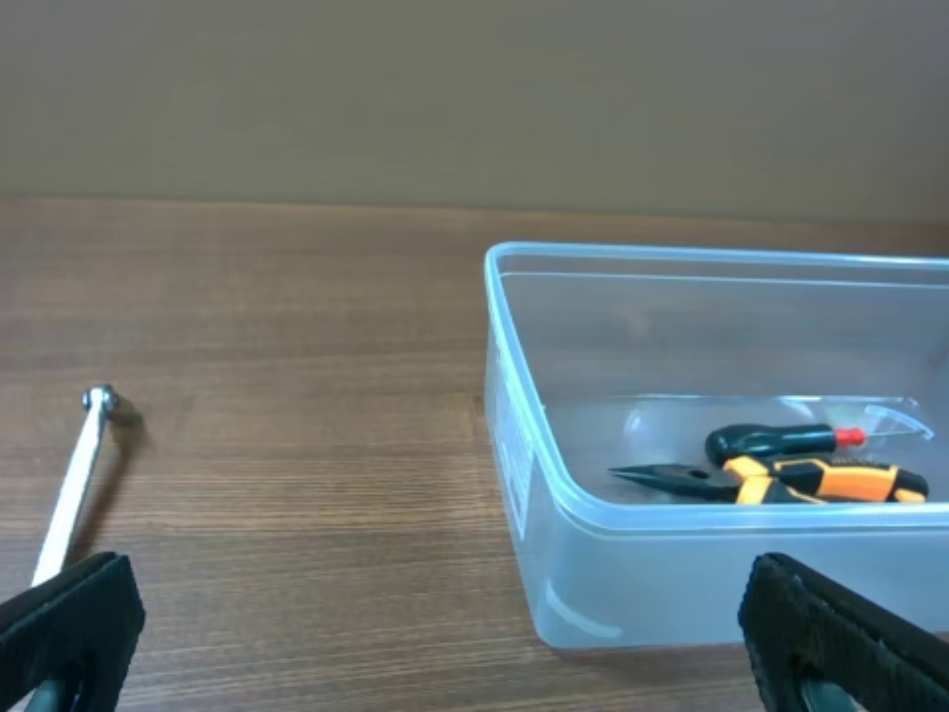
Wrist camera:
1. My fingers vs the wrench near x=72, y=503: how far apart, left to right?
Left by 16.8 cm.
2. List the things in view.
A silver wrench-like tool, a clear plastic bin, pliers, a screwdriver, a wooden surface, a plain wall and two black gripper fingers.
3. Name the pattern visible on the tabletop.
Brown wood grain
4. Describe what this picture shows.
Black gripper fingers are in front of a wooden surface with a silver metal tool on the left and a clear plastic bin holding pliers and a screwdriver on the right.
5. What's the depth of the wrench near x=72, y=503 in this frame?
28.6 cm.
